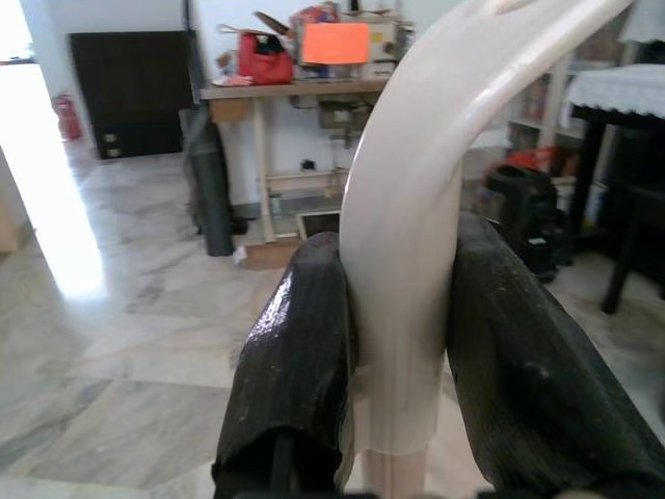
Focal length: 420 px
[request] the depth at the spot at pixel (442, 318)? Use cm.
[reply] about 7.8 centimetres
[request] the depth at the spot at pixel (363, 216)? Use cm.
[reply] about 6.9 centimetres
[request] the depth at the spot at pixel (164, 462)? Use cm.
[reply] about 93.0 centimetres
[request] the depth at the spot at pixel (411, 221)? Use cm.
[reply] about 6.4 centimetres
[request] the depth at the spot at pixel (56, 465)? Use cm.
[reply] about 92.8 centimetres
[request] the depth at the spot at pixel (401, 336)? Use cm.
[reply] about 7.7 centimetres
